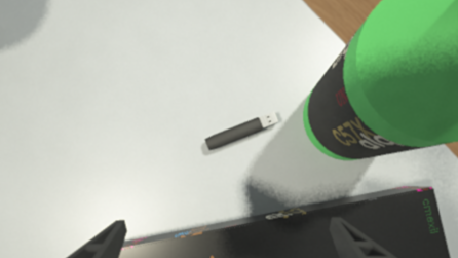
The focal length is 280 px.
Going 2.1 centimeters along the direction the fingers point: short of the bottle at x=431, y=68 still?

no

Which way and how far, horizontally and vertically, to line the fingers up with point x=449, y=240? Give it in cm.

15.7 centimeters right, 6.8 centimeters down

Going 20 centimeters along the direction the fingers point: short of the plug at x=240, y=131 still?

no

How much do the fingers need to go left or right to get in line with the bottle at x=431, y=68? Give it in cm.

6.6 centimeters right

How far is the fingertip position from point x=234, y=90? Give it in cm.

12.9 centimeters

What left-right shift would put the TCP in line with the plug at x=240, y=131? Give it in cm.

1.0 centimeters right

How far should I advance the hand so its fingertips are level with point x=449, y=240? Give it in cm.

6.2 centimeters

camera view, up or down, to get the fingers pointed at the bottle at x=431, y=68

up

